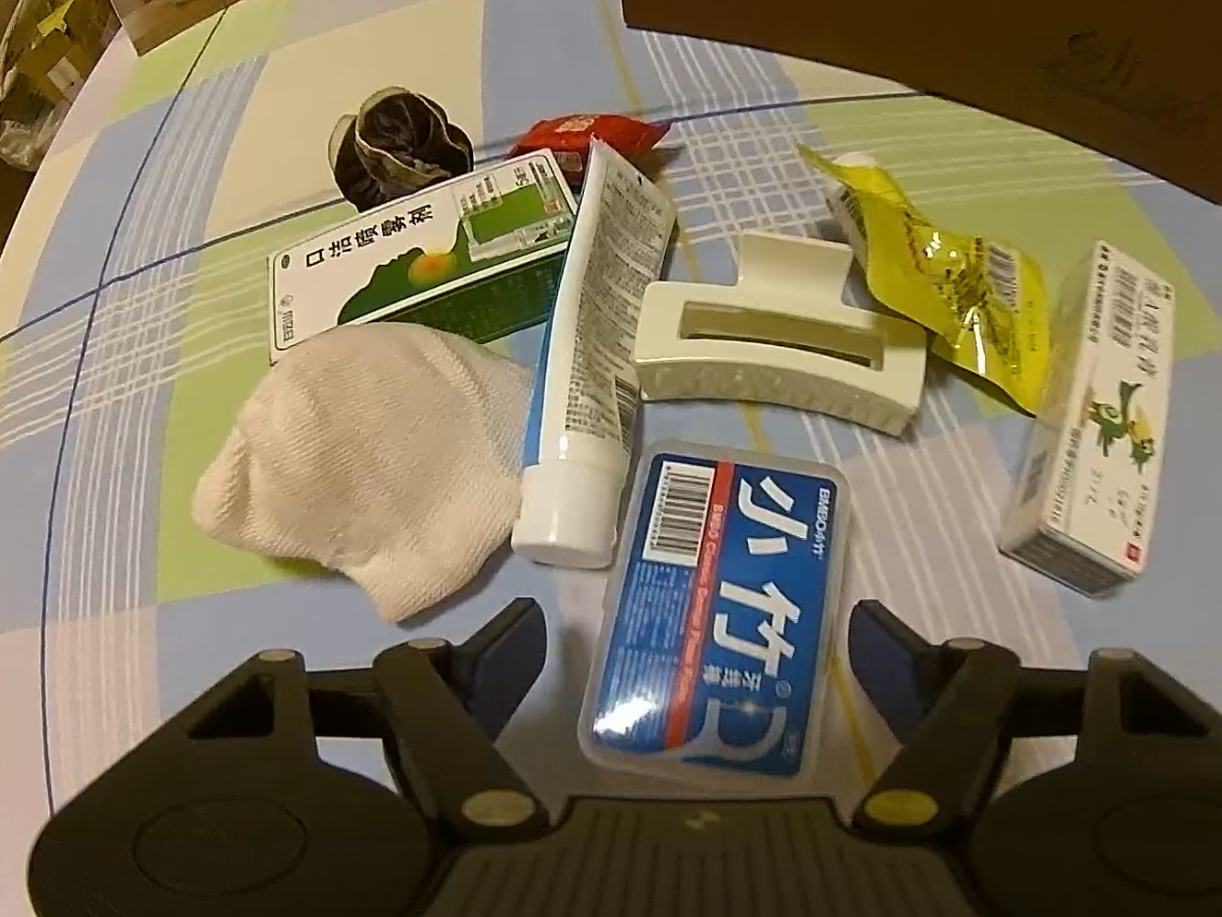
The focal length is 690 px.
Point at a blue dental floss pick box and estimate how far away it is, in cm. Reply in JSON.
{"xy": [706, 682], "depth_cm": 15.0}
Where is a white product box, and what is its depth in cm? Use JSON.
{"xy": [1080, 515], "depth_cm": 17.4}
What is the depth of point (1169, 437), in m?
0.217
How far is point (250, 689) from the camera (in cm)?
7.7
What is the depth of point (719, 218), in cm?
25.6
